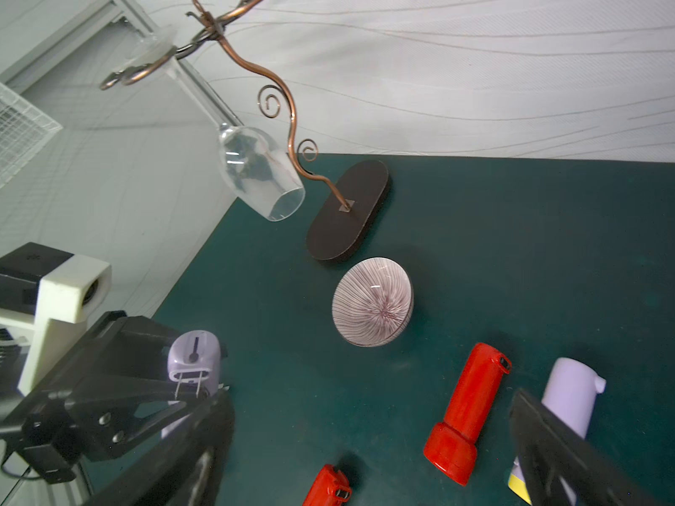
Q1. Check if the plug at 194,356 is closer to camera than the spot at 665,111. Reply YES or NO.
A1. YES

Q2. How far do you reckon the spot at 147,206 is from the plug at 194,356? In mm, please. Tell me briefly.
A2. I get 608 mm.

Q3. Out of the spot at 628,335 and the spot at 163,309, which one is the farther away? Tell me briefly.
A3. The spot at 163,309 lies farther out.

Q4. I need to know if the spot at 73,32 is closer than 200 mm to the camera. Reply YES or NO.
A4. NO

Q5. Tell which is farther away: the spot at 393,296 or the spot at 147,206. Tell me briefly.
A5. I'd go with the spot at 147,206.

Q6. If I drew a straight line from the spot at 163,309 to the spot at 393,296, how long would it be? In mm, please. Tell me briefly.
A6. Straight line: 568 mm.

